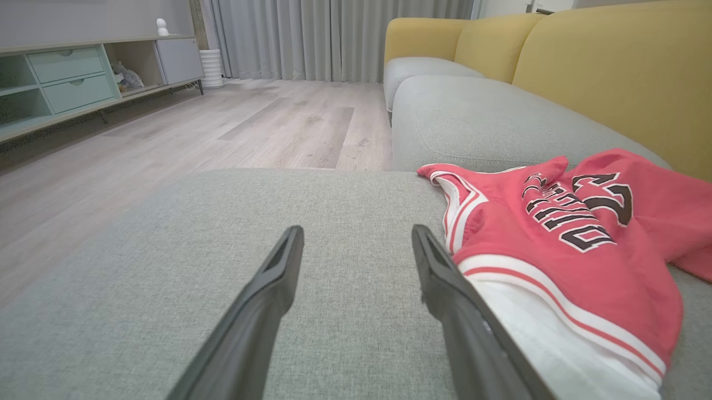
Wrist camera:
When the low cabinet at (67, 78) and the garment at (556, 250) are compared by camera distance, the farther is the low cabinet.
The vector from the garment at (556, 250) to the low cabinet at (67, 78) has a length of 2.16 metres.
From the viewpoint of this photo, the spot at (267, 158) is 1.33 metres away.
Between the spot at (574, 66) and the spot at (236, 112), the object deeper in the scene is the spot at (236, 112).
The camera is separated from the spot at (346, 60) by 3.23 metres.
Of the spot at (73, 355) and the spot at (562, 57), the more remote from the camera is the spot at (562, 57).
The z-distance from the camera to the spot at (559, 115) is 0.71 metres.
